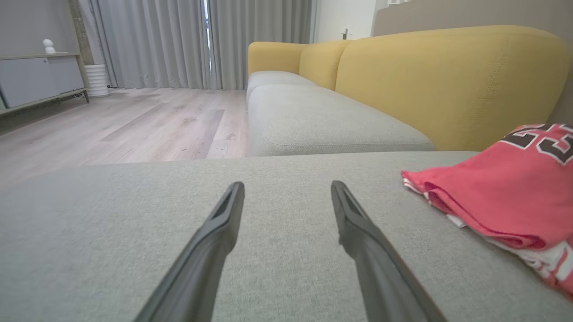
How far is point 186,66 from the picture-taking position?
3175mm

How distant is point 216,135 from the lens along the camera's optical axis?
1.552 m

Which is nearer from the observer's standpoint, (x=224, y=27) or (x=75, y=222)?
(x=75, y=222)

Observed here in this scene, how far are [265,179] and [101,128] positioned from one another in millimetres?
1868

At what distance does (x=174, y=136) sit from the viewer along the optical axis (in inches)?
58.69

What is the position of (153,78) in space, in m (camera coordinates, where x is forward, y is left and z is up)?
(3.169, 1.971, 1.369)

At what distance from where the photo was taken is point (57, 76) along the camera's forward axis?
1.813 metres

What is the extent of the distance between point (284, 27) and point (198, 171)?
11.505ft

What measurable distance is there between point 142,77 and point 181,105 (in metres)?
1.471

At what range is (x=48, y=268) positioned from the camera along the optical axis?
17.6cm

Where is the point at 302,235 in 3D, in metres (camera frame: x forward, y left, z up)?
(0.220, -0.016, -0.066)

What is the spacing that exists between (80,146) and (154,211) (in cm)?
151.8

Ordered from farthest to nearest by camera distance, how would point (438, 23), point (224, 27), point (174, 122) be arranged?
1. point (224, 27)
2. point (174, 122)
3. point (438, 23)

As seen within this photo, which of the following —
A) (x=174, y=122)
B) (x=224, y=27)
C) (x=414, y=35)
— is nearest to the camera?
(x=414, y=35)

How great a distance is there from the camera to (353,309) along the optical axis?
16.1cm

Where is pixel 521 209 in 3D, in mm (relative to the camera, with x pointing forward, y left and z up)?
(224, -254, -42)

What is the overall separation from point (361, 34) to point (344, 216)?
212.4 centimetres

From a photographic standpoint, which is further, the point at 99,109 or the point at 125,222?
the point at 99,109

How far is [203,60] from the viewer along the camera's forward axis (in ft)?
10.443

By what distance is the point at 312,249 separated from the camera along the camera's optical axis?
205 mm

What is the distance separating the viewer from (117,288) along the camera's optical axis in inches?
6.48

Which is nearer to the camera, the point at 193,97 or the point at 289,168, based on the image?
the point at 289,168

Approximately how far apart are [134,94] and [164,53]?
0.792 meters
